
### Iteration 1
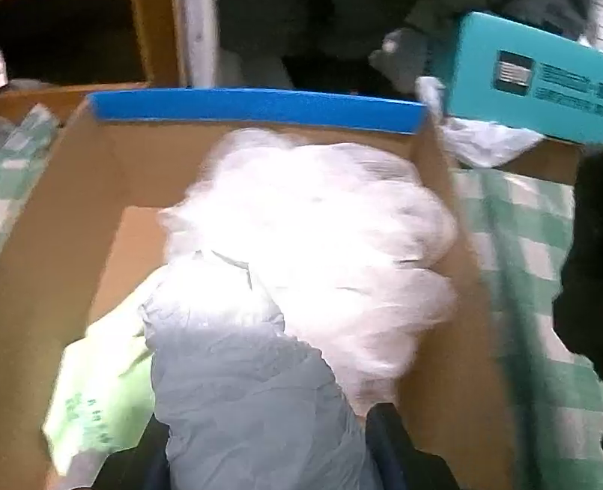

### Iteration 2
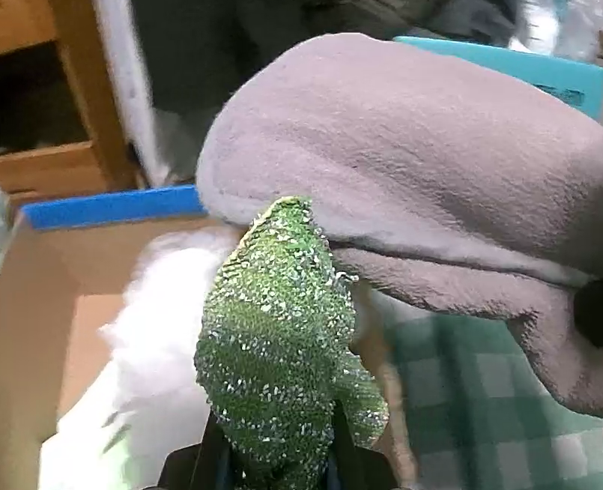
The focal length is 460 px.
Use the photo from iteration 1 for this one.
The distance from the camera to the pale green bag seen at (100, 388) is 0.25 m.
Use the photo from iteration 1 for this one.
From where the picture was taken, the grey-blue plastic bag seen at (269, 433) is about 0.08 m away.
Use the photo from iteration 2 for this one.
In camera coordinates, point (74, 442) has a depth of 0.27 m.
